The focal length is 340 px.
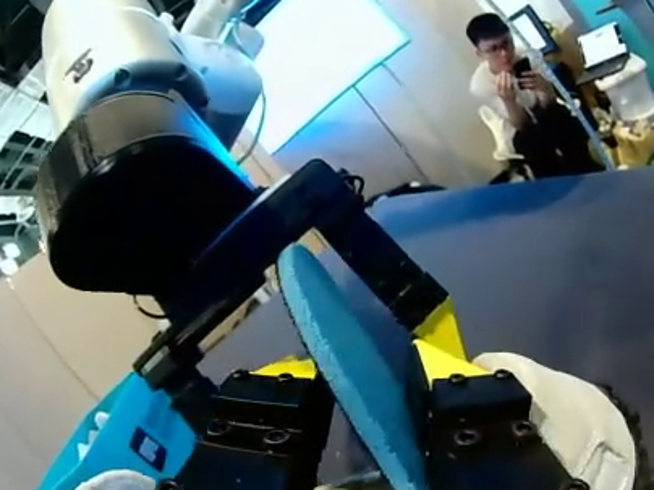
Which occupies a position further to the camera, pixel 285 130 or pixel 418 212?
pixel 285 130

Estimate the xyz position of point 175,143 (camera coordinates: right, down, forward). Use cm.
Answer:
(-4.2, -2.7, 8.4)

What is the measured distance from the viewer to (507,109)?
53.16 inches

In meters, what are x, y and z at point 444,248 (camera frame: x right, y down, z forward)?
(0.162, 0.006, 0.457)

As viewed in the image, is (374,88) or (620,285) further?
(374,88)

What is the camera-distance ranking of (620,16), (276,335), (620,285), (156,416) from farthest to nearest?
(620,16), (276,335), (156,416), (620,285)

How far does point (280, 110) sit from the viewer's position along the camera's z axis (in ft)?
6.080

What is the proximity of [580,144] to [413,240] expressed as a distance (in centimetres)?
142.2

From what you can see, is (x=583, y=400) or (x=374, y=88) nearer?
(x=583, y=400)

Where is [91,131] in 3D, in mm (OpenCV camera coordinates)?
(-65, -28, 73)

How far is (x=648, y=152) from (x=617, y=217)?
58.91 inches

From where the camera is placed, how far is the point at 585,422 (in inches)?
2.74

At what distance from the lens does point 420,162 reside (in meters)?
1.995

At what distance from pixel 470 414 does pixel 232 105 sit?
0.276 meters

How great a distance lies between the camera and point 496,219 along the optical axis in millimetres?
407

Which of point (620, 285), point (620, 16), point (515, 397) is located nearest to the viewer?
point (515, 397)

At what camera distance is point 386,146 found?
1991 millimetres

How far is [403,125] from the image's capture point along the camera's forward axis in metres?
1.933

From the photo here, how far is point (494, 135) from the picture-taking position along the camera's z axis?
1.733m

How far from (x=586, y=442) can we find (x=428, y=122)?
82.07 inches

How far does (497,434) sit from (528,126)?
168.6cm

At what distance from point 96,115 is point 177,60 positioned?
98 mm

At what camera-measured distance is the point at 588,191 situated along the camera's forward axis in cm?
28.8
